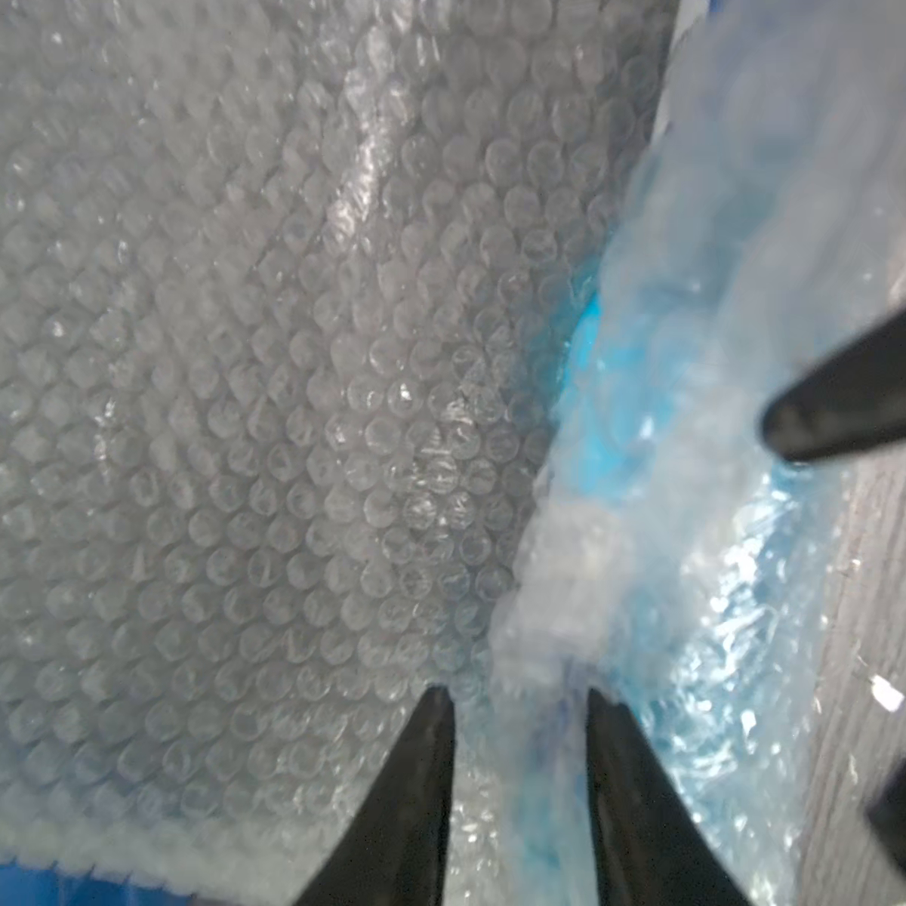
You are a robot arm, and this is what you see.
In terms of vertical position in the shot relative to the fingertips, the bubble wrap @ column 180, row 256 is further up.
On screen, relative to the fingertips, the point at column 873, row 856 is lower.
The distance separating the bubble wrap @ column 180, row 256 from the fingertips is 0.13 m.
